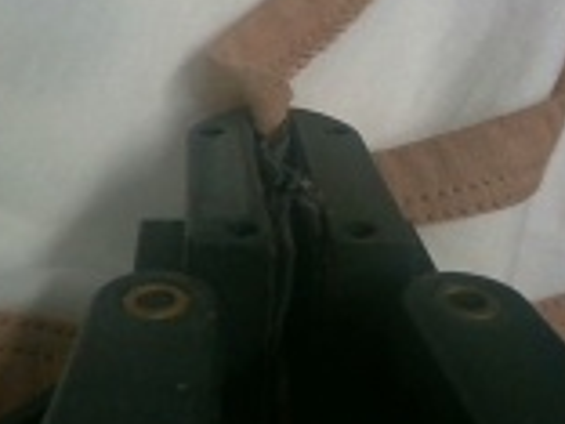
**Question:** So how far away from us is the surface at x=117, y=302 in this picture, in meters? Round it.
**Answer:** 0.07 meters.

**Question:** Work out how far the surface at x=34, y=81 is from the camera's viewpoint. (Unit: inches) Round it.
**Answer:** 4 inches.

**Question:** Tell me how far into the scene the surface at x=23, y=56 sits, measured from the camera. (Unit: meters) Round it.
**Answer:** 0.11 meters.

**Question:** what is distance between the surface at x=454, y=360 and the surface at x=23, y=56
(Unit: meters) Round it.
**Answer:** 0.07 meters.

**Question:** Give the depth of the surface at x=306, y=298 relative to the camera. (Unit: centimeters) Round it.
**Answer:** 8 centimeters.

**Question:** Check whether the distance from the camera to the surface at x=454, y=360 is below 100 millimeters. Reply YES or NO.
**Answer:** YES.

